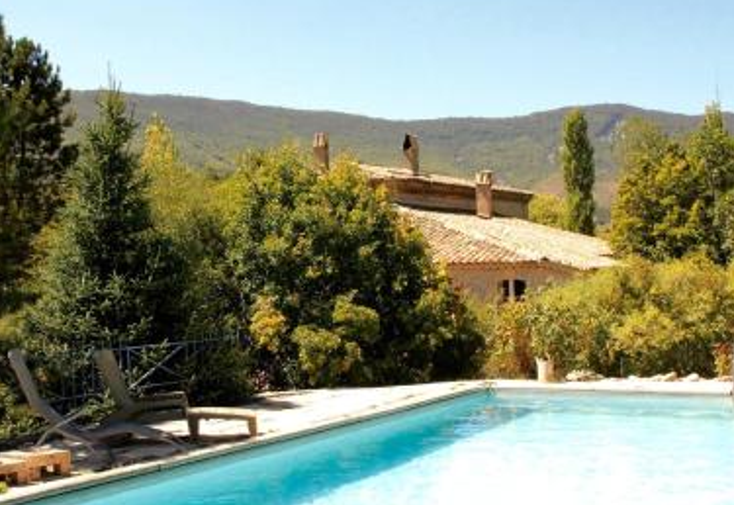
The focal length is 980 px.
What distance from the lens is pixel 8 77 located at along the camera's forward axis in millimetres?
21464

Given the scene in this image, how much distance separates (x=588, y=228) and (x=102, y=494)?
4792 centimetres

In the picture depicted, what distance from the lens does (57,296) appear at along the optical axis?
14073mm

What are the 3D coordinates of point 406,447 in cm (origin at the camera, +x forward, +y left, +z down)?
(1391, -54, 273)

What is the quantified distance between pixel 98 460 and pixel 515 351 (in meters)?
11.5

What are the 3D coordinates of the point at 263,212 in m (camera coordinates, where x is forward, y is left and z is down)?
(18.99, 2.01, -0.78)

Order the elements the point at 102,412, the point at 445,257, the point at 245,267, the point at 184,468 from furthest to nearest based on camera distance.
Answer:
the point at 445,257 → the point at 245,267 → the point at 102,412 → the point at 184,468

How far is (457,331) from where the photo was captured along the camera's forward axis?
20297 millimetres

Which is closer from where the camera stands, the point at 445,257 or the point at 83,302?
the point at 83,302

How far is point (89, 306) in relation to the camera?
14120mm

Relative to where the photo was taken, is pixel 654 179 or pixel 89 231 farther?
pixel 654 179

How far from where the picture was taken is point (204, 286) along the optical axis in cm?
1594

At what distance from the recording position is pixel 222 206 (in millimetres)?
20017

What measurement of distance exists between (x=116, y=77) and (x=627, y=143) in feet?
137

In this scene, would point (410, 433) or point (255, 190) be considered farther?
point (255, 190)

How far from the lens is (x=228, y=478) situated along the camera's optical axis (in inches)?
441

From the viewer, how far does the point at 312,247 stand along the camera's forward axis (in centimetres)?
1858

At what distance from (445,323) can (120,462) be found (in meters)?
10.2

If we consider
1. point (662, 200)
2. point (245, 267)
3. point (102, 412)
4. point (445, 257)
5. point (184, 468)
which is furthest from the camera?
point (662, 200)

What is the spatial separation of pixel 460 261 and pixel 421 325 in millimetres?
9803

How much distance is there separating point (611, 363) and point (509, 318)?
2162 millimetres

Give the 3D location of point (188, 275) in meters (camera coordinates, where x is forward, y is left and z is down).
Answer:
(15.17, 2.78, 0.35)

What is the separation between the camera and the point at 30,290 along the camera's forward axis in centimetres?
1317
